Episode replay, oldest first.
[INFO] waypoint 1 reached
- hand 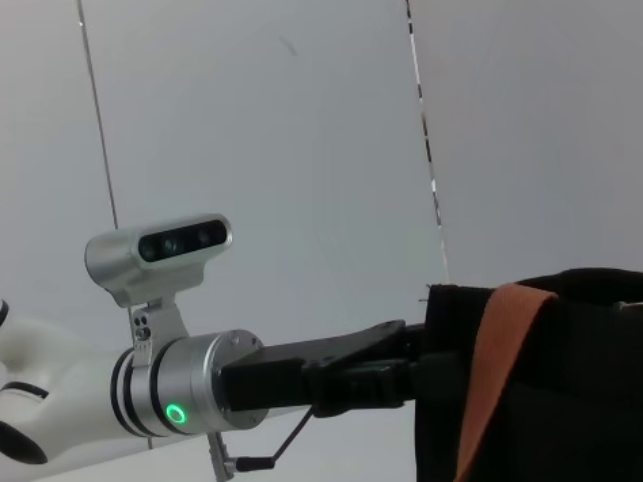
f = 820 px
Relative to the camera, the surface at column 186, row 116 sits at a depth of 36.2 in.
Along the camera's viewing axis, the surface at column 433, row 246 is 41.1 in out.
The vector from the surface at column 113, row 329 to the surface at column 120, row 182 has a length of 6.3 in.
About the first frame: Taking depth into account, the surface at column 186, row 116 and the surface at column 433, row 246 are 13.8 in apart.
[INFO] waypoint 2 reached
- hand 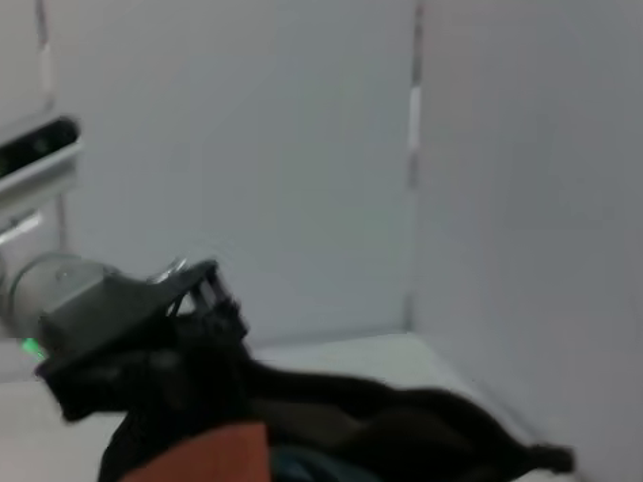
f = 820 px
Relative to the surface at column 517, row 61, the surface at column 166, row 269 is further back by 6.0 in.
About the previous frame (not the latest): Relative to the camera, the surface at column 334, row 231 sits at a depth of 39.0 in.
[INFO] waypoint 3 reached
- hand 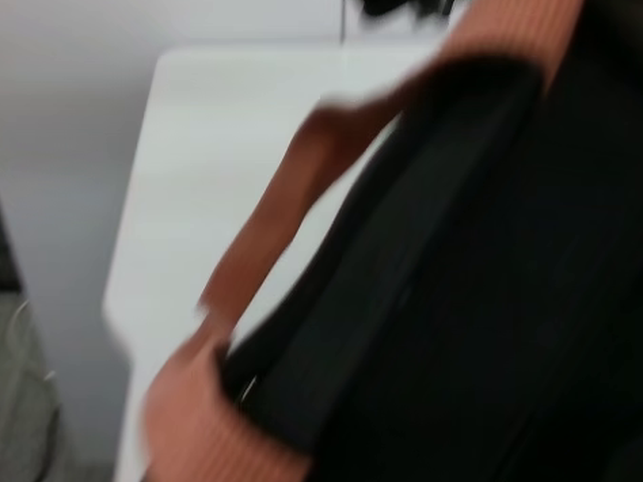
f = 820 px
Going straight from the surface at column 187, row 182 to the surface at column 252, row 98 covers 5.8 in.
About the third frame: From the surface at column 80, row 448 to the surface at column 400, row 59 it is 29.5 in.
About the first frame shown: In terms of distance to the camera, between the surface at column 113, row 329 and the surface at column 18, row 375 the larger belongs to the surface at column 113, row 329.
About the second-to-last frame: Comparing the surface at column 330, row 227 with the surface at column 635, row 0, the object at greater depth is the surface at column 330, row 227.
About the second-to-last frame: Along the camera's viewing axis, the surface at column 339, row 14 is 34.6 in out.
